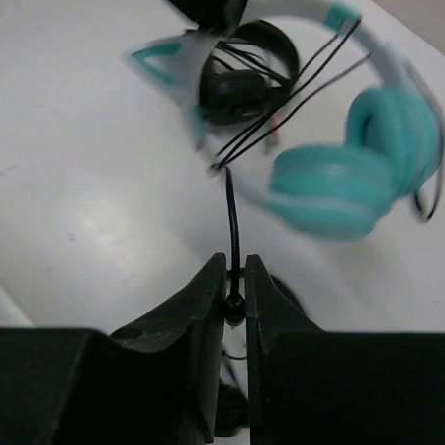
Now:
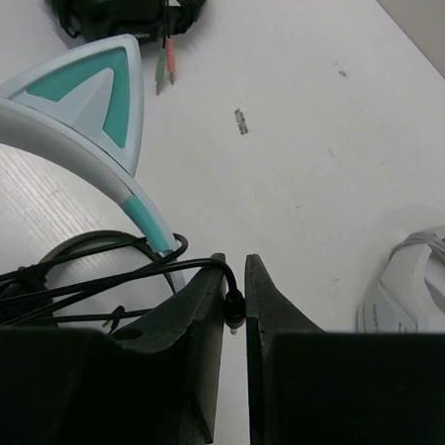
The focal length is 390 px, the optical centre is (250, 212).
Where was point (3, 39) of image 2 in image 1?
[151, 129]
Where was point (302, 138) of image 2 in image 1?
hidden
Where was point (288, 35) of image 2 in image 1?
hidden
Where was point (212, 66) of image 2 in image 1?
[306, 128]
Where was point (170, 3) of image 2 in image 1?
[273, 85]
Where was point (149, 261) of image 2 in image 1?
hidden
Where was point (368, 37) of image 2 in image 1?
[438, 83]
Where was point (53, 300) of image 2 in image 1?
hidden
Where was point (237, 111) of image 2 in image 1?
hidden
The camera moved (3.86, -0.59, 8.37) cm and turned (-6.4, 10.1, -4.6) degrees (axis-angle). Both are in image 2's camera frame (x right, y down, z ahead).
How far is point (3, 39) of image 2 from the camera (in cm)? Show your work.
Same point in image 1: (151, 129)
Lens distortion: too large to triangulate
Estimated depth ≈ 37.7 cm
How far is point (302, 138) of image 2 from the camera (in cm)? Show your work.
Same point in image 1: hidden, so can't triangulate
Estimated depth ≈ 45.8 cm
